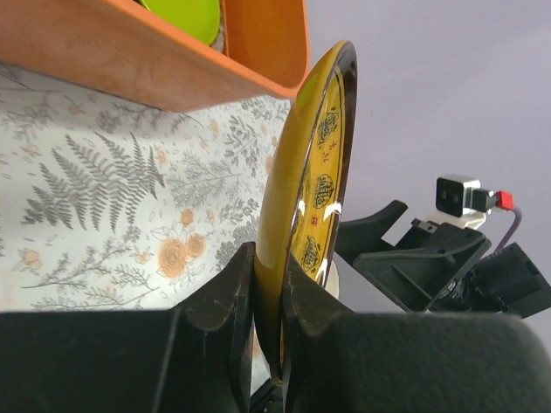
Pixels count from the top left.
Say the depth of the point at (212, 354). In millimeters, please. -> about 47 millimeters
How far does the camera sit from the point at (525, 94)? In millimeters, please. -> about 565 millimeters
What distance is the point at (492, 203) from the camera at? In millimeters, please. -> about 358 millimeters
Estimate the distance from the camera to the point at (520, 277). In millimeters, please. -> about 356 millimeters
Which of the point at (258, 280) and the point at (183, 104) is at the greater distance from the camera? -> the point at (183, 104)
